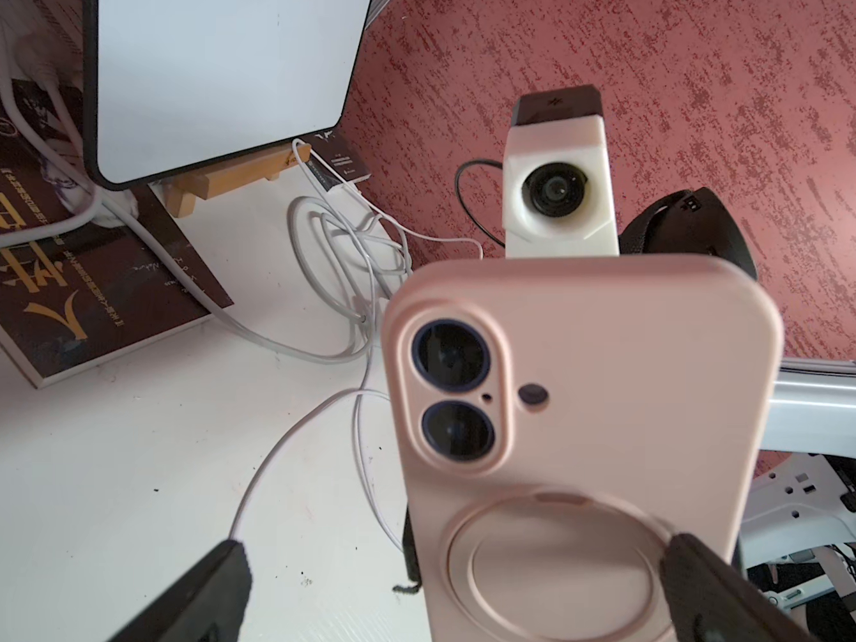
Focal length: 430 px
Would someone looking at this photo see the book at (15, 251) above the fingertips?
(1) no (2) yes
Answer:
2
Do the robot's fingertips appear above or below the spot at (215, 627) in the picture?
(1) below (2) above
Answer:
2
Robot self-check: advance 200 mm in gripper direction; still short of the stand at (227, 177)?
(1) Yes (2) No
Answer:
1
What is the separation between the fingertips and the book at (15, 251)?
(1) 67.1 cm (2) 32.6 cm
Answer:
2
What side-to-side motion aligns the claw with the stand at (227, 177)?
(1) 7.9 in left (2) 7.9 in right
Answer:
1
